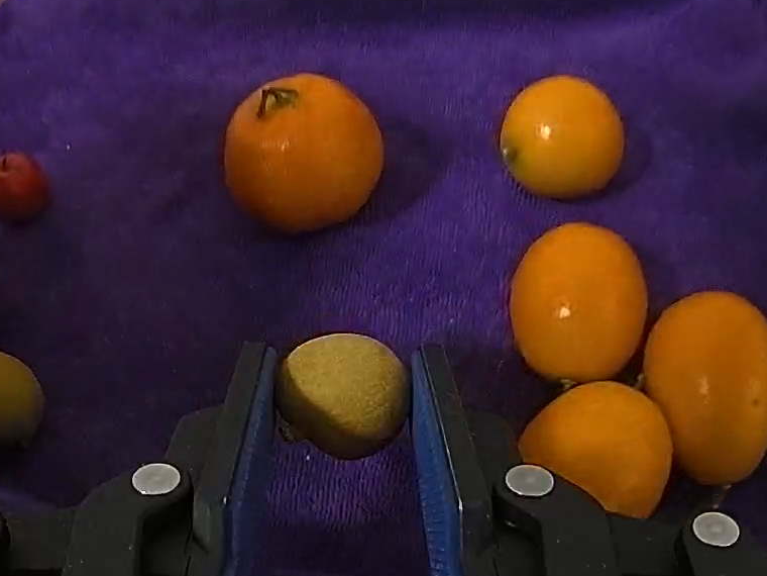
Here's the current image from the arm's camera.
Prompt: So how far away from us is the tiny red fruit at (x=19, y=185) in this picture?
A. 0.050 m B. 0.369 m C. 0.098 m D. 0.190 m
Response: D.

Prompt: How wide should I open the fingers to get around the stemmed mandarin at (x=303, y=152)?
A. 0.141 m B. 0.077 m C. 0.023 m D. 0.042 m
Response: D.

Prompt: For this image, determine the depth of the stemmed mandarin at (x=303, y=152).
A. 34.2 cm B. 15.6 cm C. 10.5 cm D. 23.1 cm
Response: B.

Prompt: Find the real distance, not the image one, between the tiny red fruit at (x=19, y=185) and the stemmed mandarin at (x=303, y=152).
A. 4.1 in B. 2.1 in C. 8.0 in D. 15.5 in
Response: A.

